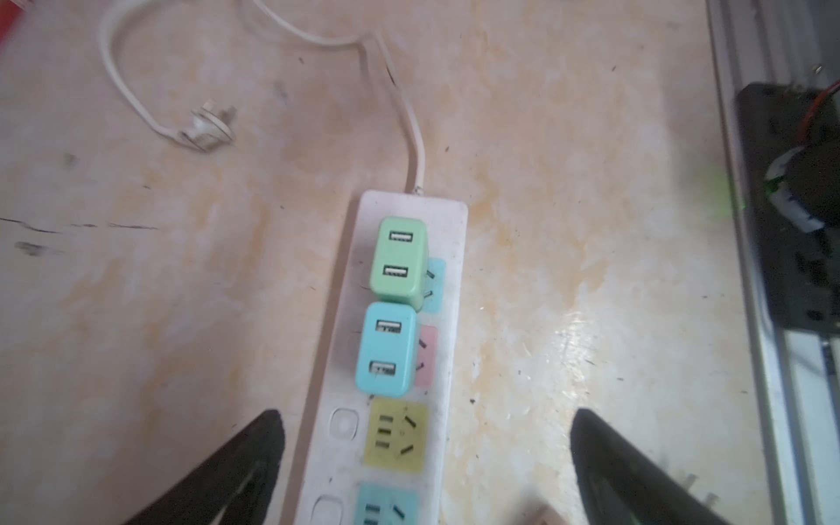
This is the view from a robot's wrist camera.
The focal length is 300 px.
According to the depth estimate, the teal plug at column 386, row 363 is 140 millimetres from the camera.
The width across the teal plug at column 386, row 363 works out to 27 millimetres.
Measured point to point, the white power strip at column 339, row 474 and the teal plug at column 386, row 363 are 77 millimetres apart.
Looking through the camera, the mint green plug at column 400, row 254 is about 153 millimetres away.
